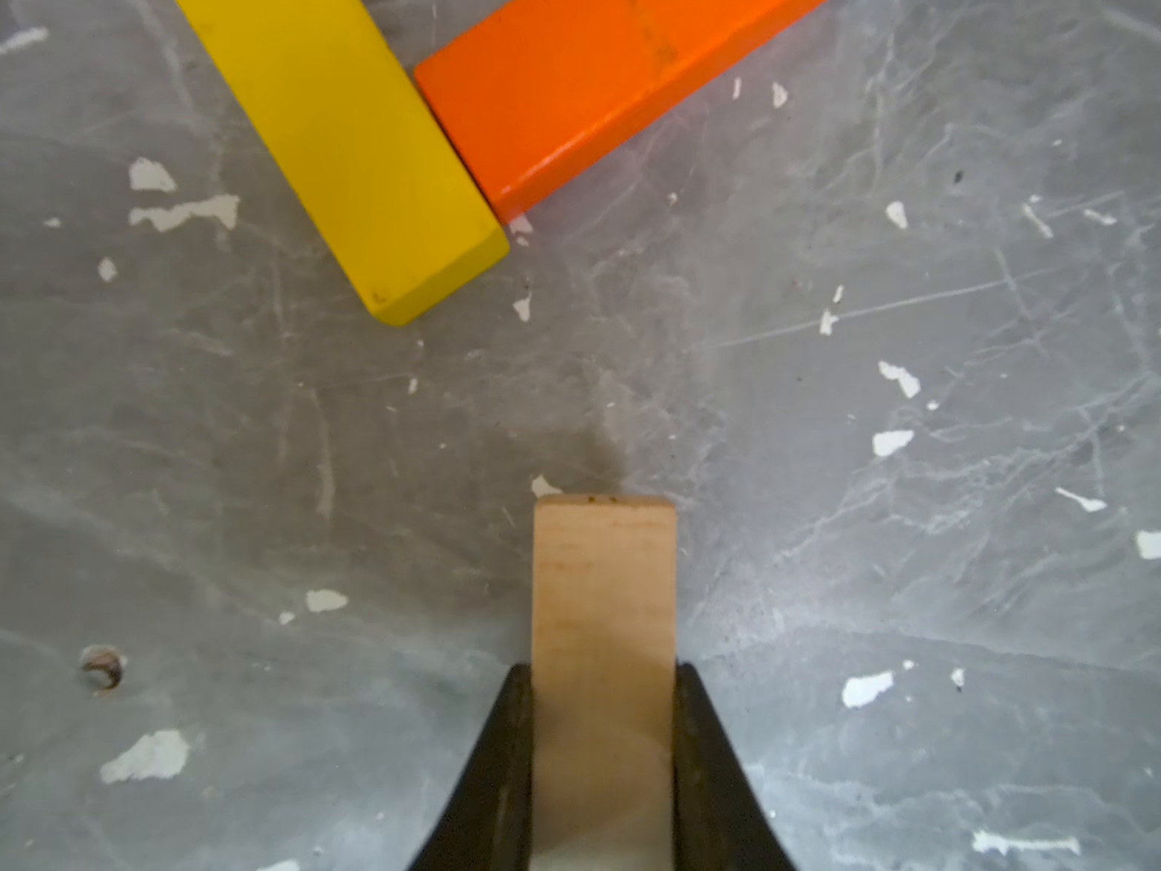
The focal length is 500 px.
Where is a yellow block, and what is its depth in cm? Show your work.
Position in the image: (317, 80)
Edge pixels: (277, 160), (408, 78)
Size in the image = √((408 − 277)² + (160 − 78)²) = 155 px
Physical size ≈ 2.9 cm
Depth = focal length × physical size ÷ size in the image = 500 × 2.9 ÷ 155 = 9.4 cm
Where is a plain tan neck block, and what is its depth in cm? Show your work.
Position in the image: (603, 540)
Edge pixels: (532, 682), (673, 683)
Size in the image = √((673 − 532)² + (683 − 682)²) = 141 px
Physical size ≈ 2.4 cm
Depth = focal length × physical size ÷ size in the image = 500 × 2.4 ÷ 141 = 8.5 cm
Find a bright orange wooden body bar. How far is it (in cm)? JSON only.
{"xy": [583, 59], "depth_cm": 9.6}
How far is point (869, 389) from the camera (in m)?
0.114
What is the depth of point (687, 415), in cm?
11.2
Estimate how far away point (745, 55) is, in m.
0.110
